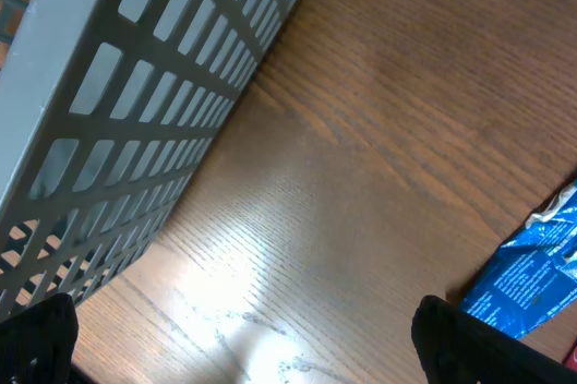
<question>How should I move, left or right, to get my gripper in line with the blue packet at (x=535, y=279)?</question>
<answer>It's right for the blue packet at (x=535, y=279).</answer>
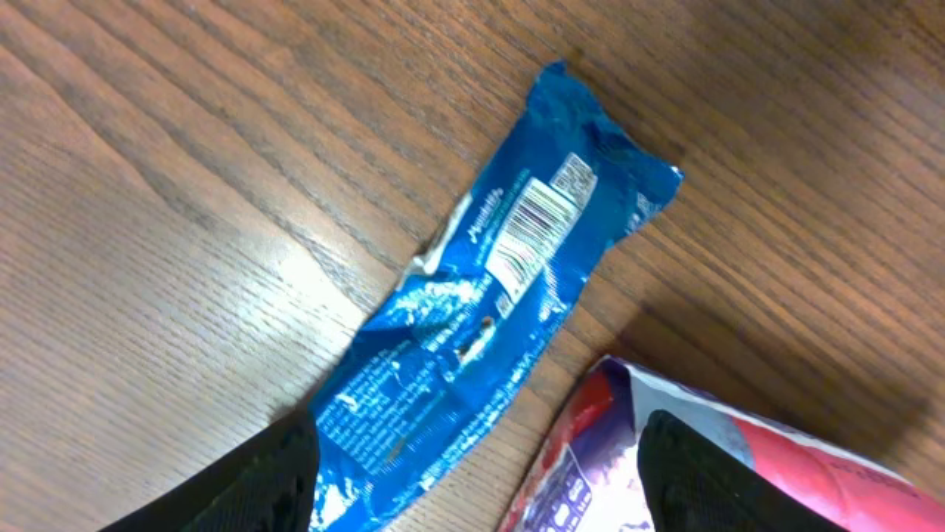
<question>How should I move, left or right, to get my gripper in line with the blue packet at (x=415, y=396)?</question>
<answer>It's left for the blue packet at (x=415, y=396).</answer>
